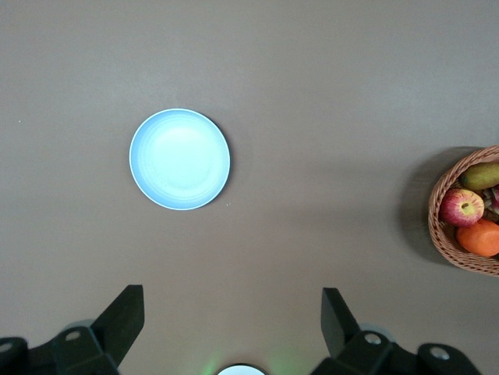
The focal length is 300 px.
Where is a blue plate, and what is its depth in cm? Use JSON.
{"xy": [180, 160], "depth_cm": 61.1}
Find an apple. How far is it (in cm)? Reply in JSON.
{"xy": [460, 206], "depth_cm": 54.4}
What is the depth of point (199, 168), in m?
0.612
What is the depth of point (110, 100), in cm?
59.5
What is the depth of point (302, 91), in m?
0.581
